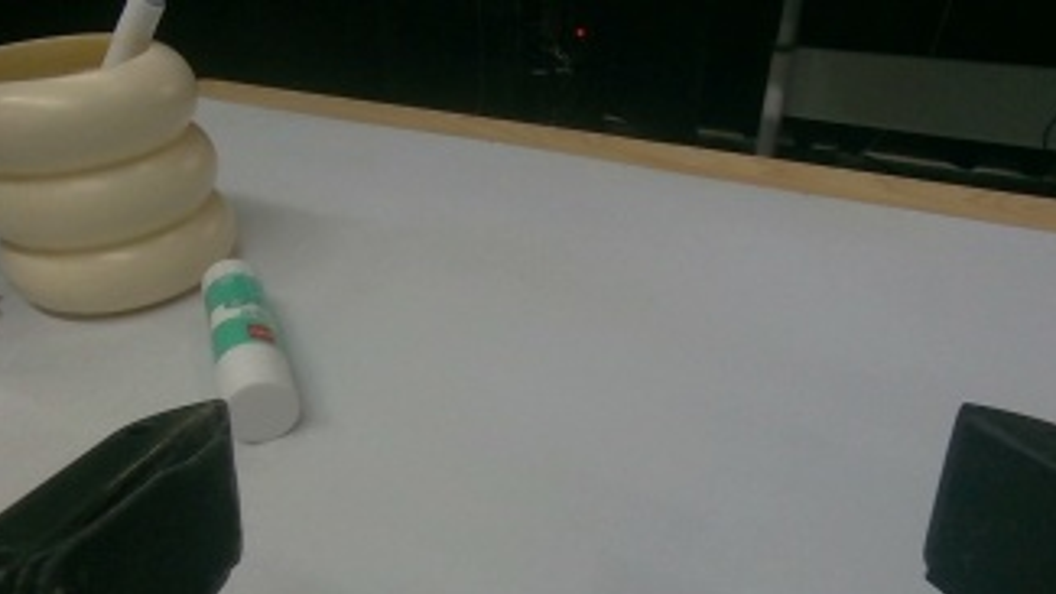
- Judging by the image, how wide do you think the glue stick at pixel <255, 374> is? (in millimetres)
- Around 21 mm across.
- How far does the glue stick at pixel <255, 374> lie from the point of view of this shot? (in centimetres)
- Its depth is about 23.7 cm.
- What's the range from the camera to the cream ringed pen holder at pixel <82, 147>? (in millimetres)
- Maybe 266 mm.
